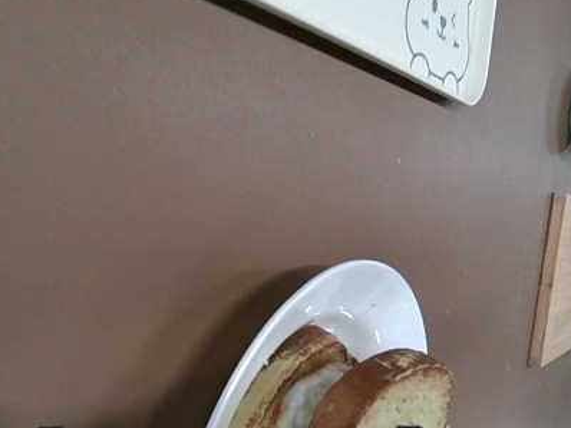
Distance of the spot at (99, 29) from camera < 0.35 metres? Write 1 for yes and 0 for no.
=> 1
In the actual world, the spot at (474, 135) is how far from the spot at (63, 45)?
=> Approximately 39.0 centimetres
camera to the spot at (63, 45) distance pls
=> Approximately 18.0 centimetres
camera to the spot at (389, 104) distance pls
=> Approximately 36.1 centimetres
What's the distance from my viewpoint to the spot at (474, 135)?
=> Approximately 49.0 centimetres
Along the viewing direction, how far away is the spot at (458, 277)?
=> Approximately 49.6 centimetres
